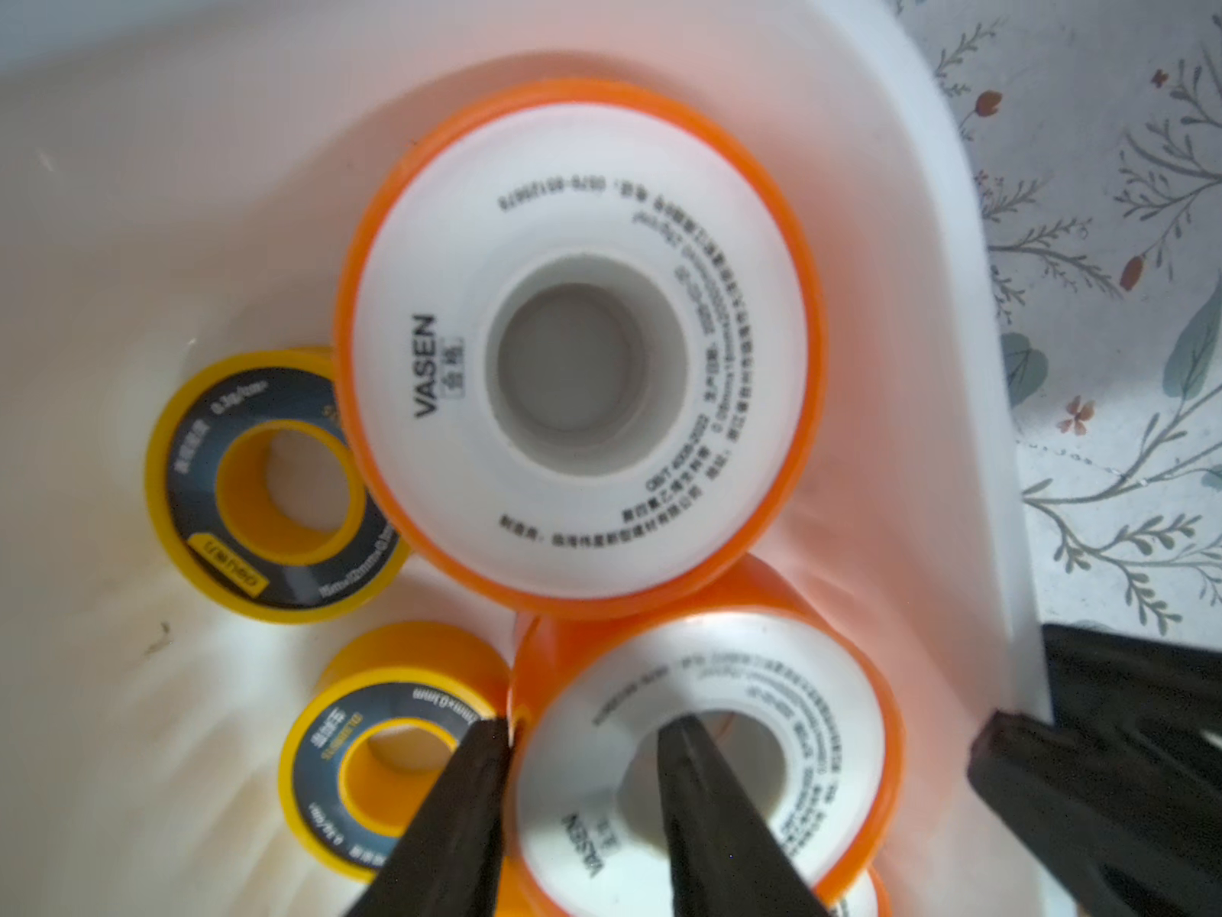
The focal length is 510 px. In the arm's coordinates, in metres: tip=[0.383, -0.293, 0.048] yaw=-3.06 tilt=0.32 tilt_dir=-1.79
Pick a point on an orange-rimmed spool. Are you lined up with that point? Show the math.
Orange-rimmed spool: at (580, 224)
Going straight down, the gripper lands at: (599, 744)
Offset right in the picture ~ -0.004 m
Offset up in the picture ~ 0.083 m
Picture right, in the arm's axes = (cos(yaw), sin(yaw)) = (cos(-3.06), sin(-3.06)) = (-0.997, -0.082)
Picture up, in the arm's axes = (-sin(yaw), cos(yaw)) = (0.082, -0.997)
Move = offset right * picture right + offset up * picture up = -0.004 * (-0.997, -0.082) + 0.083 * (0.082, -0.997) = (0.011, -0.082) m
New position = tip + move = (0.383, -0.293) + (0.011, -0.082) = (0.394, -0.375) m
Length of the move = sqrt(0.011**2 + (-0.082)**2) = 0.083 m
Lined up (within 0.02 m)? 0.083 >= 0.02, so no
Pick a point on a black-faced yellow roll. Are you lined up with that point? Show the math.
Black-faced yellow roll: at (285, 571)
Going straight down, the gripper lands at: (599, 744)
Offset right in the picture ~ -0.065 m
Offset up in the picture ~ 0.024 m
Picture right, in the arm's axes = (cos(yaw), sin(yaw)) = (cos(-3.06), sin(-3.06)) = (-0.997, -0.082)
Picture up, in the arm's axes = (-sin(yaw), cos(yaw)) = (0.082, -0.997)
Move = offset right * picture right + offset up * picture up = -0.065 * (-0.997, -0.082) + 0.024 * (0.082, -0.997) = (0.067, -0.019) m
New position = tip + move = (0.383, -0.293) + (0.067, -0.019) = (0.450, -0.312) m
Length of the move = sqrt(0.067**2 + (-0.019)**2) = 0.070 m
Lined up (within 0.02 m)? 0.070 >= 0.02, so no
